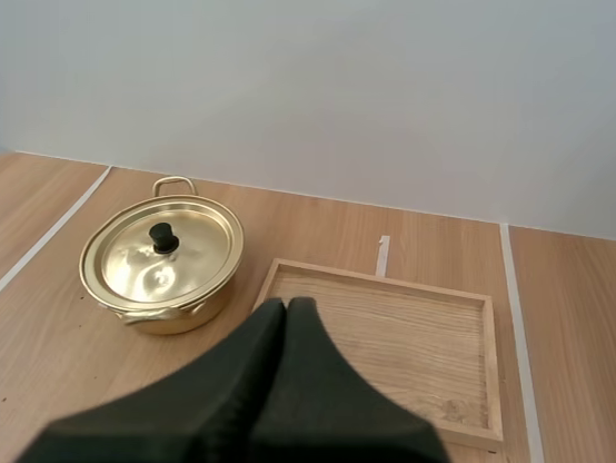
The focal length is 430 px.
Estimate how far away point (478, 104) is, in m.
0.507
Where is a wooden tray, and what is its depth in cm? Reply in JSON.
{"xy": [419, 341], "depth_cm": 46.5}
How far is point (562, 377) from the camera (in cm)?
44.4
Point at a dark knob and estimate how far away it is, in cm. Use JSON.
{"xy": [165, 239], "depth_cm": 45.2}
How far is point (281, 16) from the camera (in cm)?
48.2
